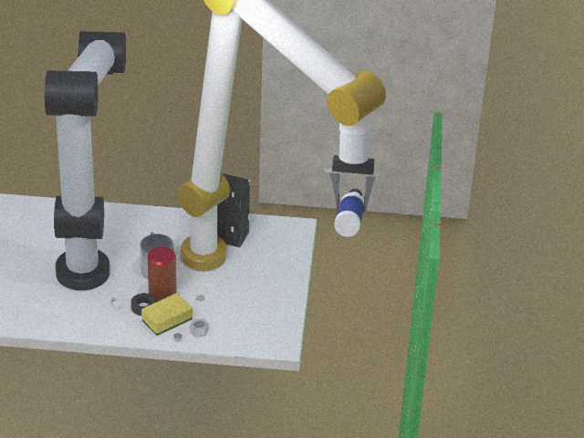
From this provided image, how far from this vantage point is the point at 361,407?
4539 millimetres

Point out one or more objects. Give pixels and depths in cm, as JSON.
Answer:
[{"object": "sponge", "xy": [166, 314], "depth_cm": 360.2}, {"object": "can", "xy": [161, 272], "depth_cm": 362.5}]

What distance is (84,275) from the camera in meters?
3.70

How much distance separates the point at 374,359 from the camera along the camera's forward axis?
15.412 feet

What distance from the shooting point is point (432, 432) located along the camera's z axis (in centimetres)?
447.0

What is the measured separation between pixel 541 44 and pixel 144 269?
9.251ft

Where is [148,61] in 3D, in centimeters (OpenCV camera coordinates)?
(-54.0, -59.1, 591.3)

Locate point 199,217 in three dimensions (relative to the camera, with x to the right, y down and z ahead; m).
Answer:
(-0.218, -0.003, 3.703)

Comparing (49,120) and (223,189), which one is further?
(49,120)

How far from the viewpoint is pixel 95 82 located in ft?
11.22

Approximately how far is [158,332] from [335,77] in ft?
2.51

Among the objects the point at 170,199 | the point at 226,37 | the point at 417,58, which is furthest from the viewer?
the point at 170,199

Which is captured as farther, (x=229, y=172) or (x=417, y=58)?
(x=229, y=172)

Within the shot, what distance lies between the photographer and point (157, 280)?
3.64 m

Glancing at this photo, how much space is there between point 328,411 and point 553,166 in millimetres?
1455

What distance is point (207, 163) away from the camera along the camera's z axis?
3590mm

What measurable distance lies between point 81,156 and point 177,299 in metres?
0.41

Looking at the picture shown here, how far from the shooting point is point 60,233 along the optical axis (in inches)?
142.41
